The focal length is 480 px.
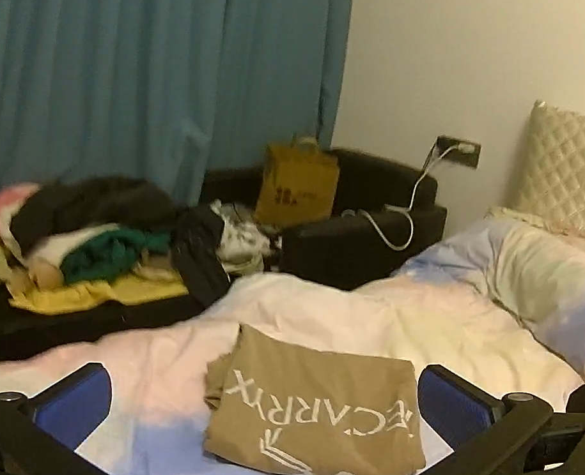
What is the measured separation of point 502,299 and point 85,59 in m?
1.402

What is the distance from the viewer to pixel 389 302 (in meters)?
0.877

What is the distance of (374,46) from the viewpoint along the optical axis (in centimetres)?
191.6

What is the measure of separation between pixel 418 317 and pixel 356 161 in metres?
1.093

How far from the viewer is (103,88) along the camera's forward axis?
4.719 feet

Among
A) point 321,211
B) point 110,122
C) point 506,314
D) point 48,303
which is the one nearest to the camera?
point 506,314

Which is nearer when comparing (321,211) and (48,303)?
(48,303)

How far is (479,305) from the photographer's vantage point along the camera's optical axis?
94.6cm

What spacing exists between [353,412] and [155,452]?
240 millimetres

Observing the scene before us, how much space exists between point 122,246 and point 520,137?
1306 millimetres

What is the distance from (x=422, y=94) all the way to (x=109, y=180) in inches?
47.44

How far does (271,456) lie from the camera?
19.13 inches

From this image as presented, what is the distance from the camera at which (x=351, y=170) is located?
1802 millimetres

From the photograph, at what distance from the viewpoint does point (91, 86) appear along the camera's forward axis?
56.18 inches

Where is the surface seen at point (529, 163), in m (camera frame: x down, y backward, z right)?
(-0.234, -1.342, 0.731)

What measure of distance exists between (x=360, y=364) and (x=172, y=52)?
4.317 ft

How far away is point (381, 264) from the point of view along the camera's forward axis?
141.0cm

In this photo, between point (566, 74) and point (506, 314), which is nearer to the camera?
point (506, 314)

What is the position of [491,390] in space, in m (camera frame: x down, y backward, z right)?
(0.229, -0.659, 0.305)

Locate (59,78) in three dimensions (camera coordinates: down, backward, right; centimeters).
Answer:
(-52.1, -135.6, -74.4)

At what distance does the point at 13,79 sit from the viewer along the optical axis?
126.5 cm

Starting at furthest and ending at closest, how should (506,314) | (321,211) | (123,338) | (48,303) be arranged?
(321,211) > (48,303) > (506,314) > (123,338)
